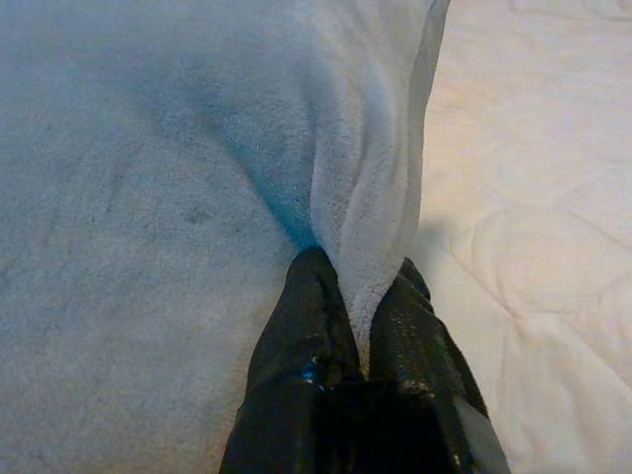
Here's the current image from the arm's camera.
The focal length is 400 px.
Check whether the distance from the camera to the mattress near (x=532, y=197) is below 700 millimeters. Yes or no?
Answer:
yes
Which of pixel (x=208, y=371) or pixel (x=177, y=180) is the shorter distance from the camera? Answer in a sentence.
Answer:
Pixel (x=208, y=371) is closer to the camera.
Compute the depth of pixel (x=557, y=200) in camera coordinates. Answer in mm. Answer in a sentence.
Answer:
It's about 370 millimeters away.
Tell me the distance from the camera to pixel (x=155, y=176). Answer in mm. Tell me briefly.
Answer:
About 101 millimeters from the camera.
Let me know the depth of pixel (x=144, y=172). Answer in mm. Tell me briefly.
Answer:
101 millimeters from the camera.
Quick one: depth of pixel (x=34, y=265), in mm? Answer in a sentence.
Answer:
It's roughly 90 millimeters from the lens.
